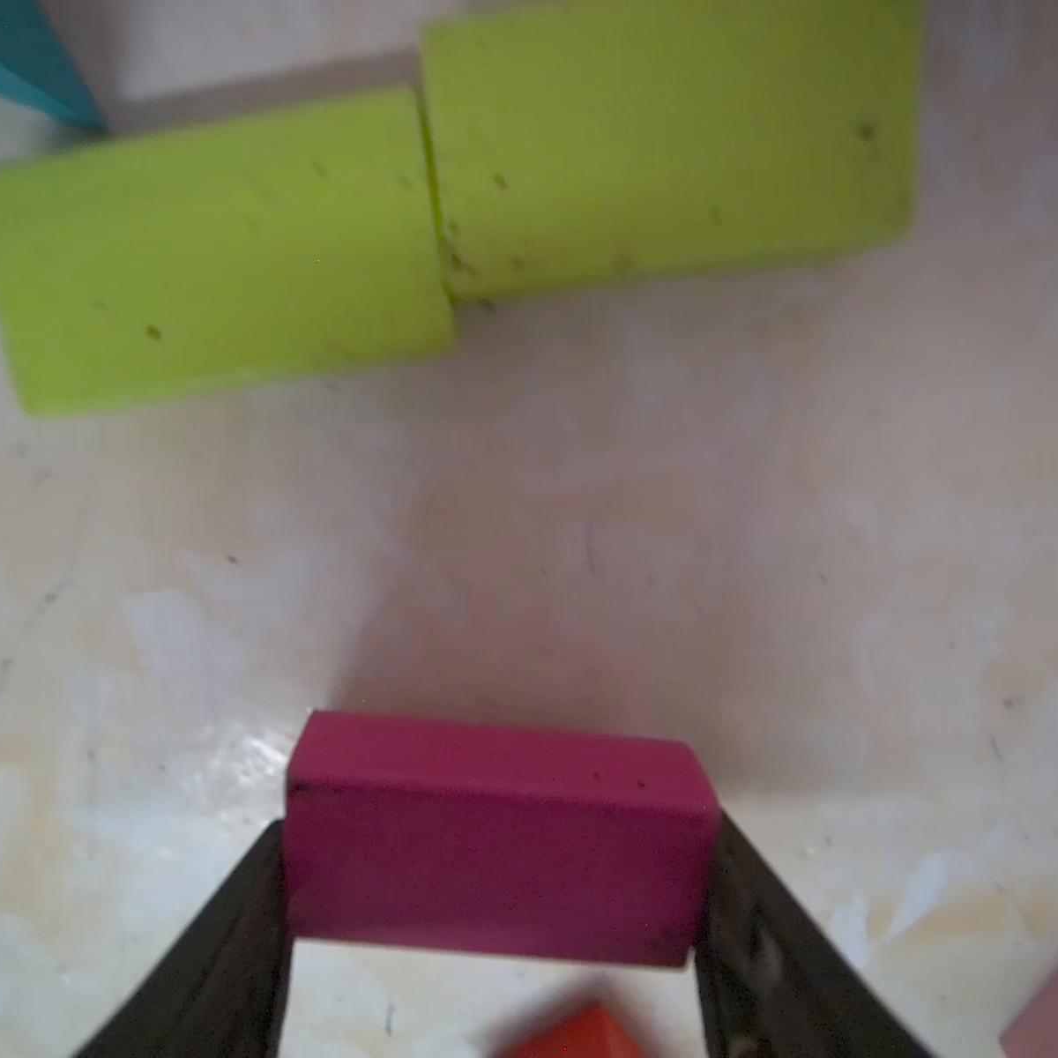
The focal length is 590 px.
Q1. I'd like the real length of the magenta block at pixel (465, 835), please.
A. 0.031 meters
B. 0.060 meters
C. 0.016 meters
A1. B. 0.060 meters

